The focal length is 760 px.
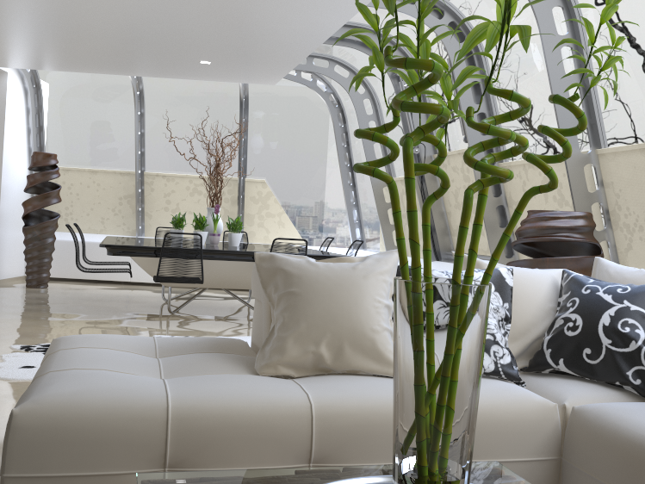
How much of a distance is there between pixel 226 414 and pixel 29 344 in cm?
411

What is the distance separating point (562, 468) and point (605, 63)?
1.74 meters

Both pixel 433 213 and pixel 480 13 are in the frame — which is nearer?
pixel 480 13

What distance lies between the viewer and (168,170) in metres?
11.8

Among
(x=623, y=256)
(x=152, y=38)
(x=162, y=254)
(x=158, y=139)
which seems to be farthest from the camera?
(x=158, y=139)

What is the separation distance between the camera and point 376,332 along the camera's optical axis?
289 cm

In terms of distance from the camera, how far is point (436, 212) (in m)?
8.55

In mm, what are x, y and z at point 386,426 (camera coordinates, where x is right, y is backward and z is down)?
(212, -2541, 613)

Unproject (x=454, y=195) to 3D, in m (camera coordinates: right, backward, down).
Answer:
(1.43, -8.22, -0.51)

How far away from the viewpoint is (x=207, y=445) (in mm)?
2393

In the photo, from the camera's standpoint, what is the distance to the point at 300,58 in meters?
8.46

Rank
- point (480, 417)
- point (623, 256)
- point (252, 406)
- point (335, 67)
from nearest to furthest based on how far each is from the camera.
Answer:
1. point (252, 406)
2. point (480, 417)
3. point (623, 256)
4. point (335, 67)

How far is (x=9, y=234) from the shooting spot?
36.0 ft

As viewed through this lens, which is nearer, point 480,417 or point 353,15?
point 480,417

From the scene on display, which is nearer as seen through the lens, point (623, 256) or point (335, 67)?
point (623, 256)

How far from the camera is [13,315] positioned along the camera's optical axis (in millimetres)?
7579

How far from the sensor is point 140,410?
2370mm

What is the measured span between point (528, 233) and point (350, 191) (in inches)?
282

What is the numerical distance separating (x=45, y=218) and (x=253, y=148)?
10.3ft

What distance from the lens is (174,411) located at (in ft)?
7.85

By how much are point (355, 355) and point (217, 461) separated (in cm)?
70

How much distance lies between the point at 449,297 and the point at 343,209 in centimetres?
1051

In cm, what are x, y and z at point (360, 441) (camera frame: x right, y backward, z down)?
(13, -252, 65)
